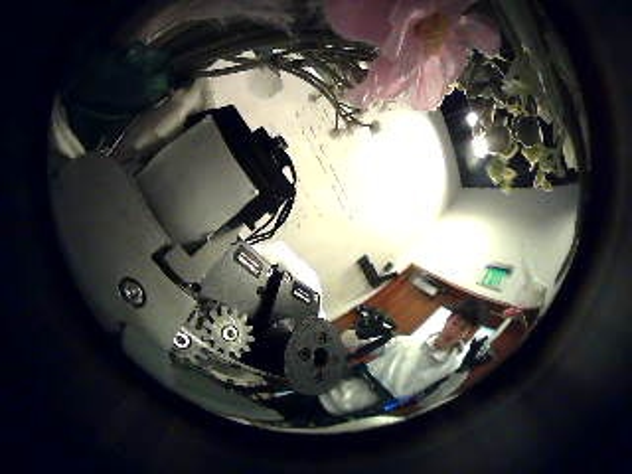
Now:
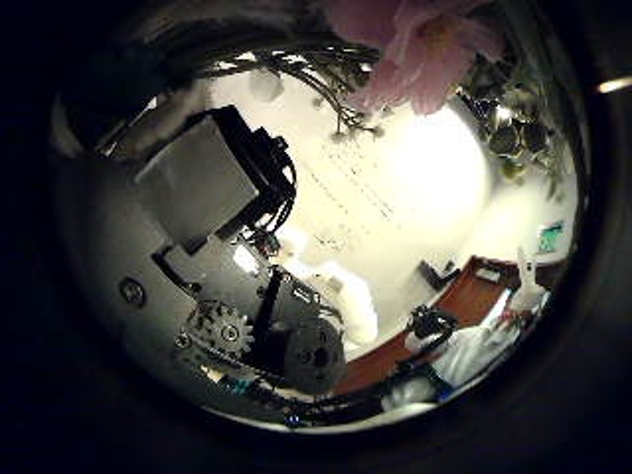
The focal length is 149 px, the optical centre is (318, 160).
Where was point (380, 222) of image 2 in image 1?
[334, 207]
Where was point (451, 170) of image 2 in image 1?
[413, 179]
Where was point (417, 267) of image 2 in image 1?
[358, 260]
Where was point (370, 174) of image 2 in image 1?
[337, 158]
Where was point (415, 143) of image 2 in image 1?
[389, 142]
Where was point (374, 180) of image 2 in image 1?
[339, 165]
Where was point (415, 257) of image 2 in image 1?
[359, 251]
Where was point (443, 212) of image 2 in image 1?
[395, 215]
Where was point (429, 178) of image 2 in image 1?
[391, 180]
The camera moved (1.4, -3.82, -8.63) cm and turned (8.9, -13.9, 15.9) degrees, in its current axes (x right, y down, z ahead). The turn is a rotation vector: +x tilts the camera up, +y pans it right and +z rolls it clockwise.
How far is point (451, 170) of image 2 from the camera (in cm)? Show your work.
Same point in image 1: (413, 179)
Lens distortion: too large to triangulate
Estimated depth ≈ 118.7 cm
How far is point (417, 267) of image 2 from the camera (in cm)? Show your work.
Same point in image 1: (358, 260)
Lens distortion: too large to triangulate
Estimated depth ≈ 96.0 cm
